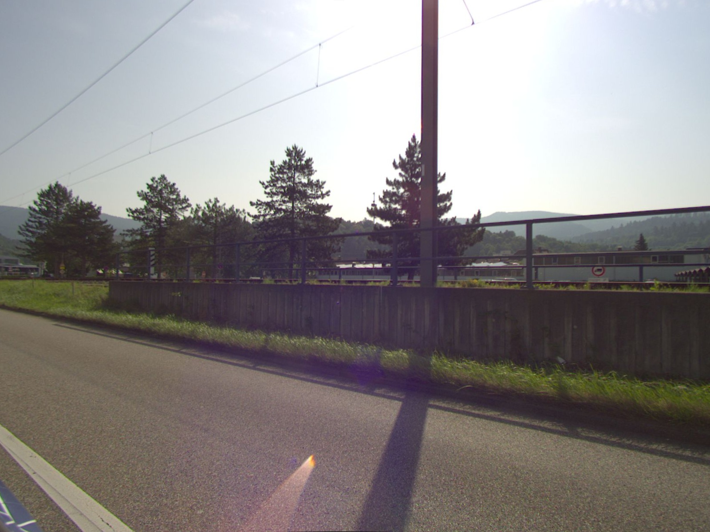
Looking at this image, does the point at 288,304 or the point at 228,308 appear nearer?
the point at 288,304

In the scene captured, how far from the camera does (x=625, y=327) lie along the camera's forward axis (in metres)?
5.65

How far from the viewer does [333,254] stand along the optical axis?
3580 cm

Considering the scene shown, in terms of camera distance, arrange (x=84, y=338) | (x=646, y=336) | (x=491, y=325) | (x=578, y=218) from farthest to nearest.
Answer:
1. (x=84, y=338)
2. (x=491, y=325)
3. (x=578, y=218)
4. (x=646, y=336)

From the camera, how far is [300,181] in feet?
121

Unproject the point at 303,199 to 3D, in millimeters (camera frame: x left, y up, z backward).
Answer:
(4004, 5049, -34420)

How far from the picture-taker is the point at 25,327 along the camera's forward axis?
12651 millimetres

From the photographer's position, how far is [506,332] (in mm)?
6522

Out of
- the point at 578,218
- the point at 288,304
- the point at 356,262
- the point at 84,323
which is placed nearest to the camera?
the point at 578,218

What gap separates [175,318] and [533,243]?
31.9 feet

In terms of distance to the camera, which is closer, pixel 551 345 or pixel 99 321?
pixel 551 345

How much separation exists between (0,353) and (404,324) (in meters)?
7.88

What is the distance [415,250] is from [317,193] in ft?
45.0

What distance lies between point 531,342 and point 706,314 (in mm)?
1969

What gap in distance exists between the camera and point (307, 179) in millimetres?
36116

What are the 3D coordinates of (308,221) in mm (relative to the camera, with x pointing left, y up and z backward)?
(3964, 3699, -37274)

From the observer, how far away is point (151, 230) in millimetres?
48631

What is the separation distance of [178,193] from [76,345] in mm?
46029

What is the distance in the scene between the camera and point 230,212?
43.6 metres

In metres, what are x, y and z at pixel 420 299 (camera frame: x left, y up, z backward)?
(-1.10, -0.55, -7.44)

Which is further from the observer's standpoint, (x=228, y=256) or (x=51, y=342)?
(x=228, y=256)

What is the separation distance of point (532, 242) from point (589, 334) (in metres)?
1.44

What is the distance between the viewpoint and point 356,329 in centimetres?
832
